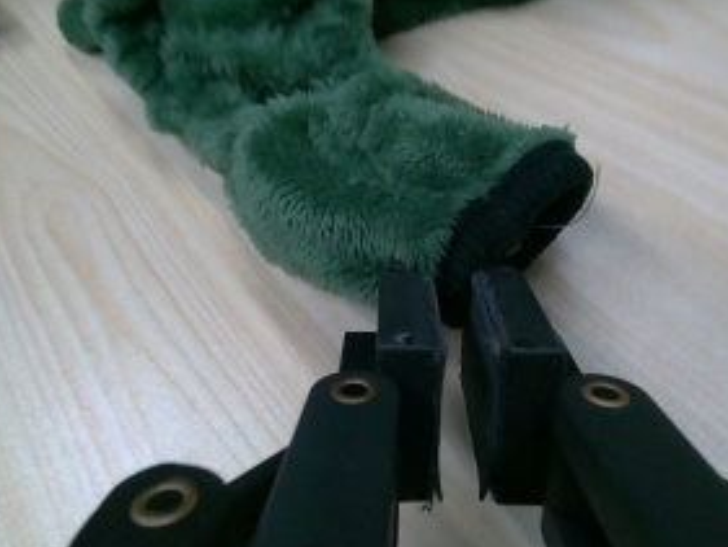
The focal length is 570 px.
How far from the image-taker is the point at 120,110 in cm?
19.1

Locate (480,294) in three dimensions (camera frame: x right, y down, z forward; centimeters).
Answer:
(1.8, 0.3, 8.6)

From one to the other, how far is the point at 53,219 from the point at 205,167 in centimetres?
4.9

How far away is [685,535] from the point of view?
0.154 ft

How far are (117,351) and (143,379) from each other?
12 millimetres

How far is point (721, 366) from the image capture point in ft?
0.37

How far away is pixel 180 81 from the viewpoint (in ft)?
0.54

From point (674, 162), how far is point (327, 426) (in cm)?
12.1

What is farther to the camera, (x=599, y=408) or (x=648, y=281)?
(x=648, y=281)

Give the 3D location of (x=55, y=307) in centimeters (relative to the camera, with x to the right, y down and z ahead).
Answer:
(-8.2, 0.9, 15.4)

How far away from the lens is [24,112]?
20.2cm

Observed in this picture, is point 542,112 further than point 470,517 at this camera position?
Yes

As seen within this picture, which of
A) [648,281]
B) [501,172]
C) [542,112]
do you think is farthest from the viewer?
[542,112]

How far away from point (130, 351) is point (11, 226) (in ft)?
0.22

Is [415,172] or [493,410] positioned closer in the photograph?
[493,410]

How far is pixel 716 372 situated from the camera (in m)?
0.11

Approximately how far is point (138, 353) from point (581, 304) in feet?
0.35

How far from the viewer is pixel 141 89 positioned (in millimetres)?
172

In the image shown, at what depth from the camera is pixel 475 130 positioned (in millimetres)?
103

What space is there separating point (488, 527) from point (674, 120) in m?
0.11

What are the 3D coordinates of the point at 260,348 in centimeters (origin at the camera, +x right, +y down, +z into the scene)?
(-2.4, 1.8, 13.5)

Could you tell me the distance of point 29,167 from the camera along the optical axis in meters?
0.19

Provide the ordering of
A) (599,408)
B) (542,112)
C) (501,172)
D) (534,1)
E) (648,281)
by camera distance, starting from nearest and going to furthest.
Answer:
(599,408), (501,172), (648,281), (542,112), (534,1)
